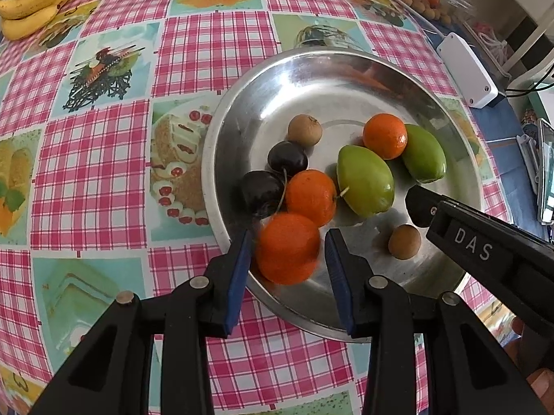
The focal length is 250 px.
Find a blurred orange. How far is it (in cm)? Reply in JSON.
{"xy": [287, 248], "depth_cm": 10.7}
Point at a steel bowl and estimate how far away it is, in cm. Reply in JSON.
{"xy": [328, 76], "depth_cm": 21.4}
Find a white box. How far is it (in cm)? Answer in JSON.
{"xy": [466, 76], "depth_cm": 26.6}
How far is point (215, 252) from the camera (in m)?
0.153
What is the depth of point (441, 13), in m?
0.360
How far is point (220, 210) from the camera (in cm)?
13.4
